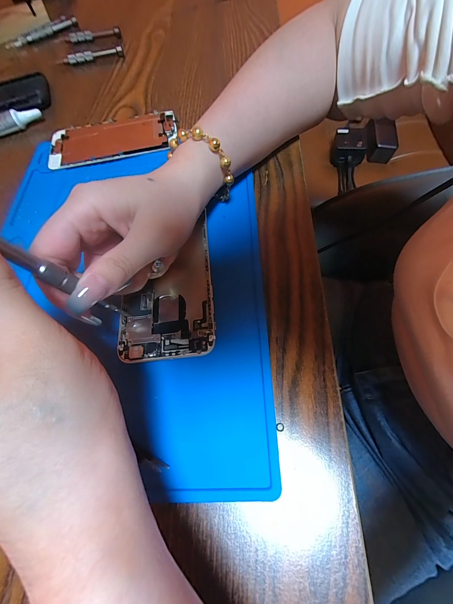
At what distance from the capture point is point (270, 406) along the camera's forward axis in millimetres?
158

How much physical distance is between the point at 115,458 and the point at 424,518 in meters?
0.392

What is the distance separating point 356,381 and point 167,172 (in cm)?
33.1

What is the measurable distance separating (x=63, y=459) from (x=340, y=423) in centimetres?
14.1

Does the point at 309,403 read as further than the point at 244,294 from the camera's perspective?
No

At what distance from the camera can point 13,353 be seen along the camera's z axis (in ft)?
0.258

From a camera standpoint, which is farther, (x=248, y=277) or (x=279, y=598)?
(x=248, y=277)

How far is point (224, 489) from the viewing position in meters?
0.140

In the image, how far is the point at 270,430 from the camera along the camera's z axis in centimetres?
15.2

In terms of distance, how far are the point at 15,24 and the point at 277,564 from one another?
2.416 ft

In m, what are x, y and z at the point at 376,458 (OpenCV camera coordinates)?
(0.194, 0.203, 0.329)

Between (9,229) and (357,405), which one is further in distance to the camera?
(357,405)

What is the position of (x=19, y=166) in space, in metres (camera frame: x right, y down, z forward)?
(-0.220, -0.145, 0.271)

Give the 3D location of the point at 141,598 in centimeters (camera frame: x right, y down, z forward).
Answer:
(-2.5, 8.8, 7.5)

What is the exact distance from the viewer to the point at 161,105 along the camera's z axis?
0.300m

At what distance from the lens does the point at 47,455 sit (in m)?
0.074

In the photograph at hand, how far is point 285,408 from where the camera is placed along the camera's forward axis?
15.8 cm

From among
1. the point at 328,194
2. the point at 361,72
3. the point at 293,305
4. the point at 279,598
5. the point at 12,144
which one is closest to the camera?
the point at 279,598

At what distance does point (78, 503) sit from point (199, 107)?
0.362m

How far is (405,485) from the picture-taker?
0.306 metres

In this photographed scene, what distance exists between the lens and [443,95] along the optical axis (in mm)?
192

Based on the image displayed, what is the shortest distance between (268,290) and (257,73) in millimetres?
175

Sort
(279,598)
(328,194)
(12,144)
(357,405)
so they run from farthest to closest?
(328,194), (357,405), (12,144), (279,598)
